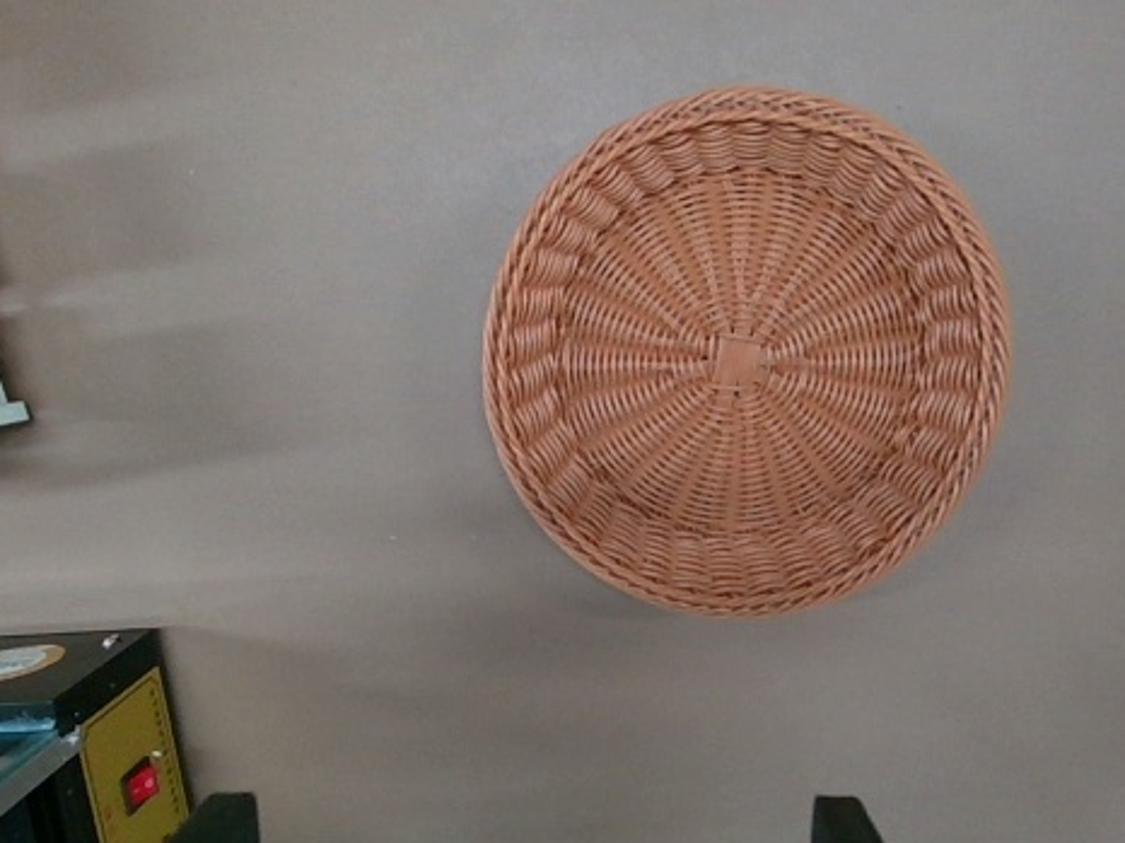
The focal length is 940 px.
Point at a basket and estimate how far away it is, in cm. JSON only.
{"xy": [747, 334], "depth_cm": 56.3}
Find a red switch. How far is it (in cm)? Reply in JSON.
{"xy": [141, 786], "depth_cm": 59.0}
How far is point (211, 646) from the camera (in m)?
0.637
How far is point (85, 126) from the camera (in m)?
0.562
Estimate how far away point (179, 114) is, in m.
0.558
